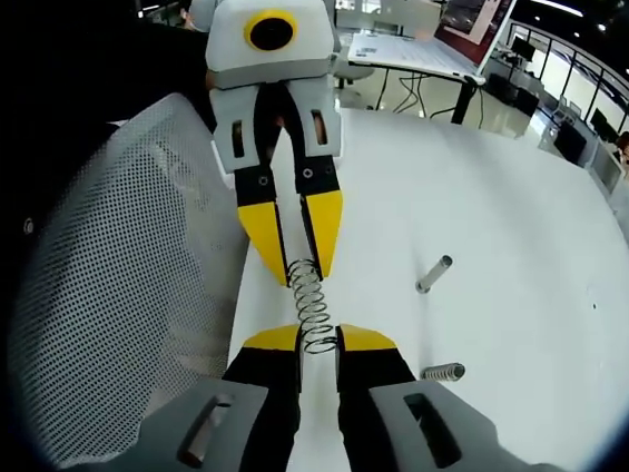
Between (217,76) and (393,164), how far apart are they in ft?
0.997

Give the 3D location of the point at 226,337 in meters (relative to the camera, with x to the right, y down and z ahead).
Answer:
(-0.093, 0.109, 0.222)

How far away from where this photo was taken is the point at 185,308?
7.87 inches

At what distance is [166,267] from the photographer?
0.188 meters

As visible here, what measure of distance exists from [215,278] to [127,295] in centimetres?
10.2

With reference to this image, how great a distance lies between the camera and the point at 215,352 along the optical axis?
0.205 m

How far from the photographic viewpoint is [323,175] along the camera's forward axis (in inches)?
5.12

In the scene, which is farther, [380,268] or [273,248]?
[380,268]

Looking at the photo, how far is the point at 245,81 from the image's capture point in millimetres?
119

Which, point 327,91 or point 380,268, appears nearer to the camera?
point 327,91

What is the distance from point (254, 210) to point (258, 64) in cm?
8.5

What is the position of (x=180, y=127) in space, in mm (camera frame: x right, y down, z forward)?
(-135, -108, 192)

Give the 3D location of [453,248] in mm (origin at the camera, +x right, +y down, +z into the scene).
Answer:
(173, 18, 258)

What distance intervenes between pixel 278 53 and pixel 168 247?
0.613ft

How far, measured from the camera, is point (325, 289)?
23.1cm

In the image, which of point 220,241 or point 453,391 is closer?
point 453,391

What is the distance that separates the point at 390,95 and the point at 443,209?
99.85 inches

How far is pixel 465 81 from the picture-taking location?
0.957 feet

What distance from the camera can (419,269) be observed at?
243 millimetres

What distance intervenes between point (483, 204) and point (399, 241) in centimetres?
18.3

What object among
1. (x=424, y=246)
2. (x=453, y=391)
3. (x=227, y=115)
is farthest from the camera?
(x=424, y=246)

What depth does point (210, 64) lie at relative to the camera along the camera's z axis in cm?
9.7

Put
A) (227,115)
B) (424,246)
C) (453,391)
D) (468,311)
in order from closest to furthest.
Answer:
(227,115)
(453,391)
(468,311)
(424,246)
